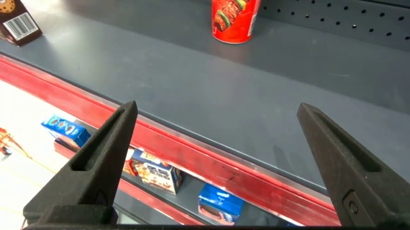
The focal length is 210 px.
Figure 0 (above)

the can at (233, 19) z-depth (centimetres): 30.0
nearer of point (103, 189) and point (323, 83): point (103, 189)
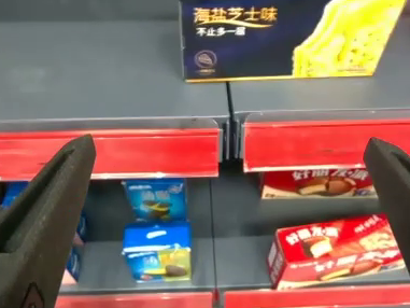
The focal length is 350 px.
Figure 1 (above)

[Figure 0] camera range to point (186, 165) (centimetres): 23.6
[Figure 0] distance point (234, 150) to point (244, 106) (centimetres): 6.0
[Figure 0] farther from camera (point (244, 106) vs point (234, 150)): point (244, 106)
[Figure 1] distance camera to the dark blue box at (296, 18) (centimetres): 24.9
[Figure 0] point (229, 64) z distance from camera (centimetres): 29.1
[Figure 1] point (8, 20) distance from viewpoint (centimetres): 35.2
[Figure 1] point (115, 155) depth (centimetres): 26.9
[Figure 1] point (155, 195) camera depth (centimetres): 59.3
